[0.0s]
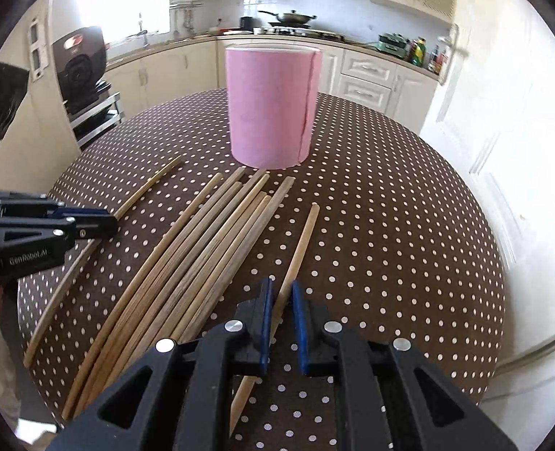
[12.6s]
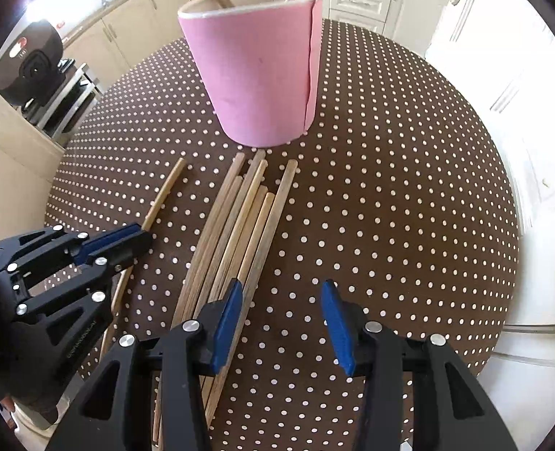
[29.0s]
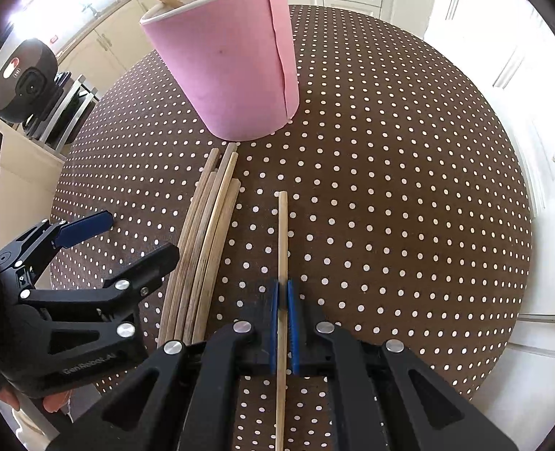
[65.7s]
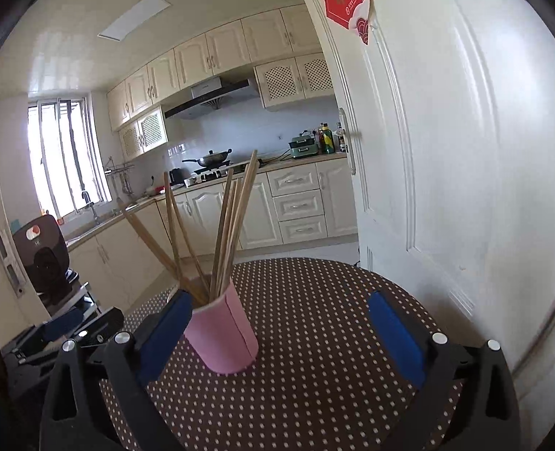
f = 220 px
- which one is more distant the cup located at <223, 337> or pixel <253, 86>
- Pixel <253, 86>
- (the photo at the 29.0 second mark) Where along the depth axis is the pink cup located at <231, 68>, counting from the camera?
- Around 0.113 m
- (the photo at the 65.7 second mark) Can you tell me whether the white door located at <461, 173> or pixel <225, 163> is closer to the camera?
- The white door located at <461, 173>
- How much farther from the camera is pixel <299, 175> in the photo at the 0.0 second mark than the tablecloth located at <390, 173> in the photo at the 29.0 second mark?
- 0.061 m
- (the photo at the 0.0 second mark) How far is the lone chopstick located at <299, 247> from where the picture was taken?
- Around 0.159 m
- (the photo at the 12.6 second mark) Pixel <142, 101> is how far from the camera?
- Around 0.221 m
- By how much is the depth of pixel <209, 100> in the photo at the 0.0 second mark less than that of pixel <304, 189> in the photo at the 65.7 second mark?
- 1.502 m
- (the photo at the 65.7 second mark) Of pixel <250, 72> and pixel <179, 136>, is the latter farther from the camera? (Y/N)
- Y
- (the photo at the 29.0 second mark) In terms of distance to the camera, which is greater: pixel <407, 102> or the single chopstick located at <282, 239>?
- Pixel <407, 102>
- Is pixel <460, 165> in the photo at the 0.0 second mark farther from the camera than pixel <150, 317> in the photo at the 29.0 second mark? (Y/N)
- Y
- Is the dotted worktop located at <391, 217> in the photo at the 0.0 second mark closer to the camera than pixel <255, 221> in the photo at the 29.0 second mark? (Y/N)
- N
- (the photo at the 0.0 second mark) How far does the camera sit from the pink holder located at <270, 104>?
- Around 0.171 m
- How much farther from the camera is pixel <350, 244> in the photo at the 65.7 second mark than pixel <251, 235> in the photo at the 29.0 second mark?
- 1.728 m
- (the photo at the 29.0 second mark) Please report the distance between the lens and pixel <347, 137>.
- Around 0.168 m
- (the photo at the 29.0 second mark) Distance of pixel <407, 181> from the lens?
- Around 0.151 m
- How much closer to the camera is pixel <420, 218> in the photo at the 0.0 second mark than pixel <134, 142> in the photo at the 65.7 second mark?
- 1.973 m
